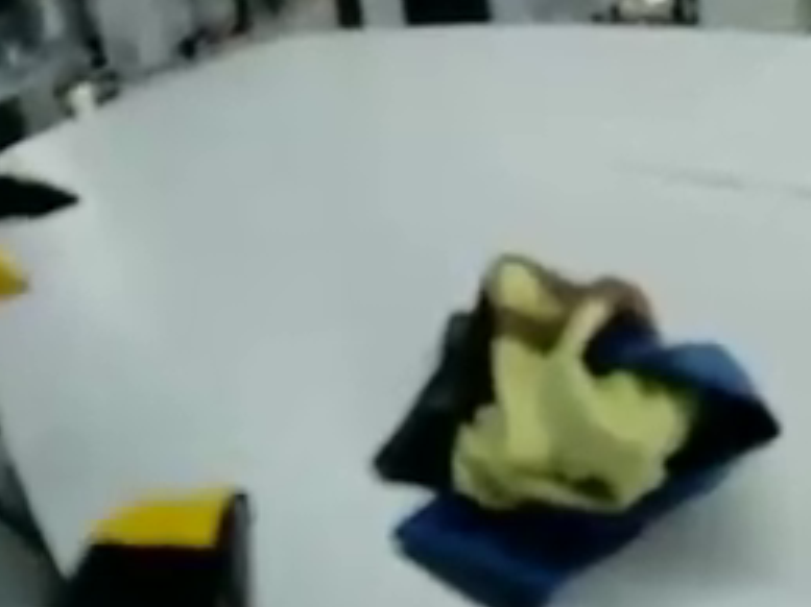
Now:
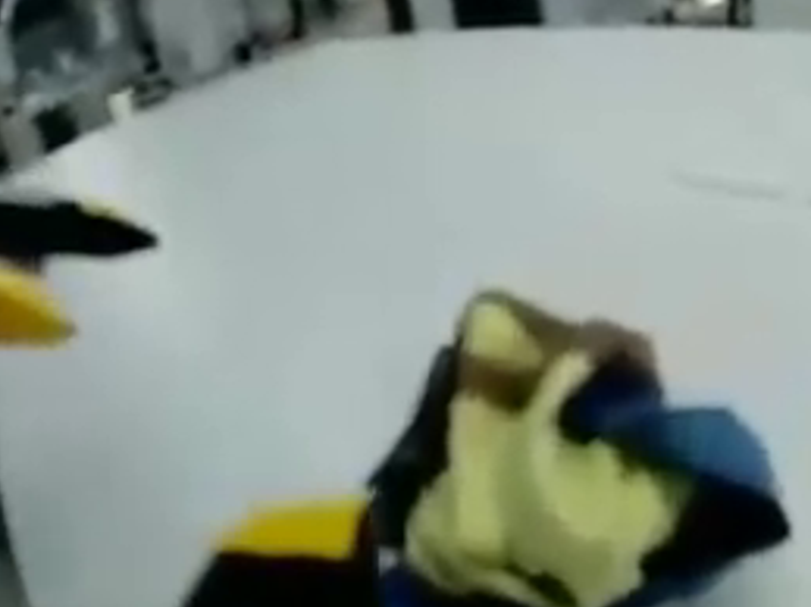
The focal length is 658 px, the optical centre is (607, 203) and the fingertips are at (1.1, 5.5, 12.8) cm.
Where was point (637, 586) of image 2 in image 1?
[663, 481]
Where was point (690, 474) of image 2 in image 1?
[697, 391]
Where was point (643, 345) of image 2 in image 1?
[642, 299]
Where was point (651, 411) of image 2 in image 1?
[659, 347]
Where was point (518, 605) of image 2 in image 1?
[563, 507]
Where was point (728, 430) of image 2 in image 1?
[719, 358]
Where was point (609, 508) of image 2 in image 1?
[637, 419]
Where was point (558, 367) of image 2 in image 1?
[581, 314]
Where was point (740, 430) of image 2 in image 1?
[728, 358]
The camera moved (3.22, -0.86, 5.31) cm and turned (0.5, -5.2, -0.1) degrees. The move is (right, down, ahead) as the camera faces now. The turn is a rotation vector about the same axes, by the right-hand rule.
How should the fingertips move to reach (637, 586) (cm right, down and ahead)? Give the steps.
Match in image 1: (663, 481)
Lens distortion: too large to triangulate
Depth by eye ≈ 18.2 cm
Right of the camera ≈ 0.9 cm
Down from the camera ≈ 12.1 cm
From the fingertips = (right, down, depth) - fingertips = (0.9, 12.1, 18.2) - (1.1, 5.5, 12.8) = (-0.2, 6.6, 5.4) cm
Is that point where the fingertips would close? no
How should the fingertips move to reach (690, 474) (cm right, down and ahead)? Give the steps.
Match in image 1: (697, 391)
Lens distortion: too large to triangulate
Depth by eye ≈ 19.0 cm
Right of the camera ≈ 2.6 cm
Down from the camera ≈ 8.4 cm
From the fingertips = (right, down, depth) - fingertips = (2.6, 8.4, 19.0) - (1.1, 5.5, 12.8) = (1.5, 2.9, 6.2) cm
Is that point where the fingertips would close? no
